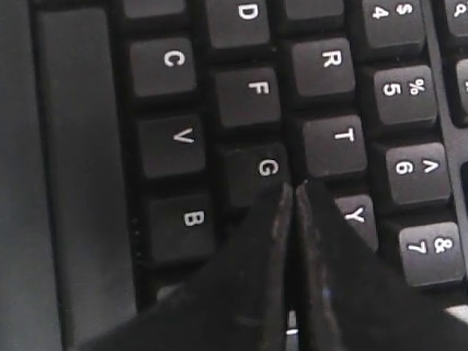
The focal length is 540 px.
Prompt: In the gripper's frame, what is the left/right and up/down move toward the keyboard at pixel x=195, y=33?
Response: 2.3 centimeters left and 4.3 centimeters up.

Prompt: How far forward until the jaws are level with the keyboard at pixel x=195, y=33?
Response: Roughly 2.8 centimeters.

